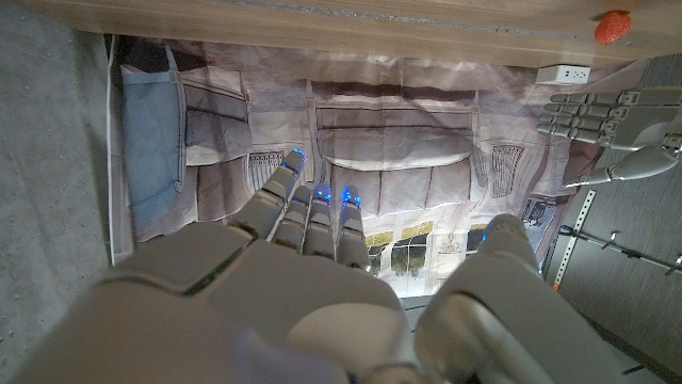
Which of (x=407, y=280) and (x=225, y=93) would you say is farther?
(x=407, y=280)

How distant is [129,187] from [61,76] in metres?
0.236

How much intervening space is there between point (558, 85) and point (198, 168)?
122.0 cm

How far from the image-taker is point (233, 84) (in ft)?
2.077

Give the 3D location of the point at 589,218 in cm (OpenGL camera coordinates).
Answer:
(179.1, -12.1, -174.3)

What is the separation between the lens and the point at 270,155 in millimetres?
715

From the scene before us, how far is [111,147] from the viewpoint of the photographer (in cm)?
55.2

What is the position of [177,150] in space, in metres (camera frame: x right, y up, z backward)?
(-0.434, 0.118, -0.617)

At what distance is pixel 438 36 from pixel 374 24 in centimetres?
16.8

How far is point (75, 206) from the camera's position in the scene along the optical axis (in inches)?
19.88

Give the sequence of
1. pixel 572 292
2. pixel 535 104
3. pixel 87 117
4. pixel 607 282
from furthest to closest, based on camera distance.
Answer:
1. pixel 572 292
2. pixel 607 282
3. pixel 535 104
4. pixel 87 117

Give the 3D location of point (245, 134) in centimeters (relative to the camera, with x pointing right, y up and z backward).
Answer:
(-28.1, 17.0, -67.2)

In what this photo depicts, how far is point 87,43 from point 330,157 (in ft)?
2.029

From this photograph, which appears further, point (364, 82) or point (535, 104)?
point (535, 104)

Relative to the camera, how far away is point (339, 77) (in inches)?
26.45

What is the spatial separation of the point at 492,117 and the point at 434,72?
0.277m

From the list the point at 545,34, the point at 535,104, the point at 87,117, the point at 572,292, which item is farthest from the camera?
the point at 572,292

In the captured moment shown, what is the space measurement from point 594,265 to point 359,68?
2.208 meters

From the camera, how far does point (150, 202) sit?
0.609 m

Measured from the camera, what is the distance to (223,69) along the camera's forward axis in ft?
2.030

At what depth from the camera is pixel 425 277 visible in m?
0.985

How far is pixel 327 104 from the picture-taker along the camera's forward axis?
2.170 ft

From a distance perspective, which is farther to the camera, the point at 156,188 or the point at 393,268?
the point at 393,268
